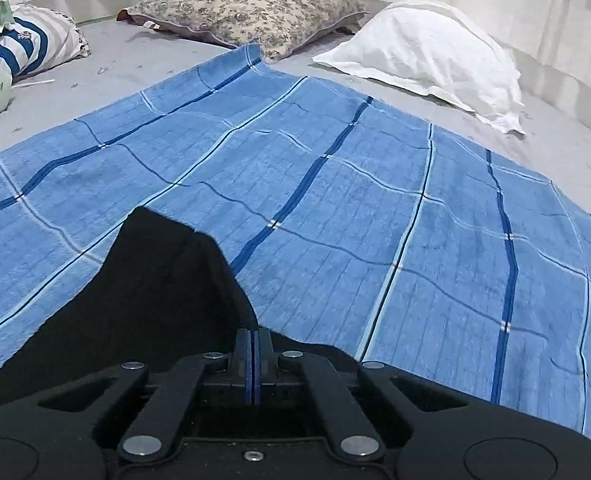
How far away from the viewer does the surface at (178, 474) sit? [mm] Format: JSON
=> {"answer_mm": 49}
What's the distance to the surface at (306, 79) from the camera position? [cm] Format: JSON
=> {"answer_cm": 55}
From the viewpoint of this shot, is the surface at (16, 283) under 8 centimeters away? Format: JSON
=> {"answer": false}
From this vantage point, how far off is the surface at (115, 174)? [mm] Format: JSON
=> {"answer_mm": 313}
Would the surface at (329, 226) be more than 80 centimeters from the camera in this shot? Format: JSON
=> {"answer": false}
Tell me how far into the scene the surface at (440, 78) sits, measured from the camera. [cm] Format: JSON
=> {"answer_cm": 68}
